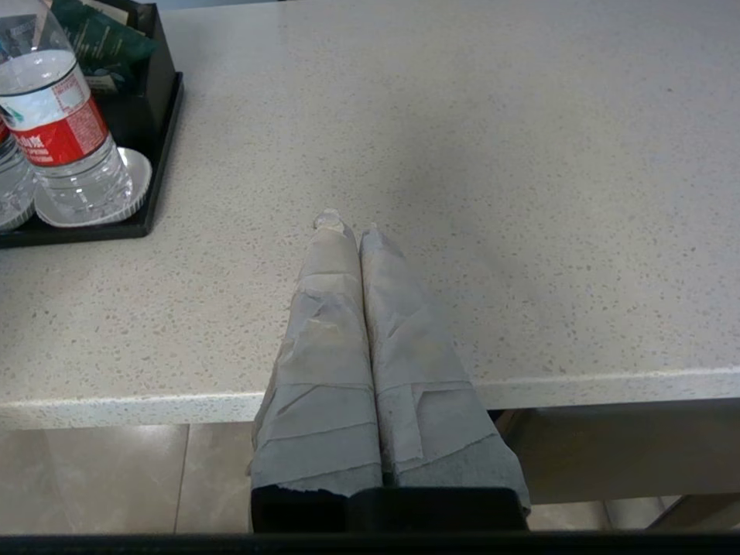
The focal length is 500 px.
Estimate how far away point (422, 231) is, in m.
0.35
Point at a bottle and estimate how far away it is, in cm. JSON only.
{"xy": [11, 33], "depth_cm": 29.8}
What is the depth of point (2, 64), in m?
0.31
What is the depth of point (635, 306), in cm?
30.4
